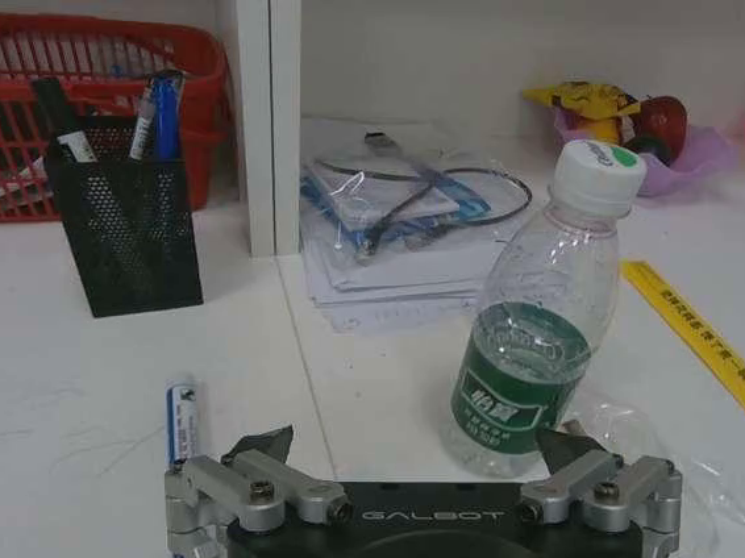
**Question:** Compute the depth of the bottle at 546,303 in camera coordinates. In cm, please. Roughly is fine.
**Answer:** about 23 centimetres

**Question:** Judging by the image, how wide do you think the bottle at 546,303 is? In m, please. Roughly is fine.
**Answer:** about 0.06 metres

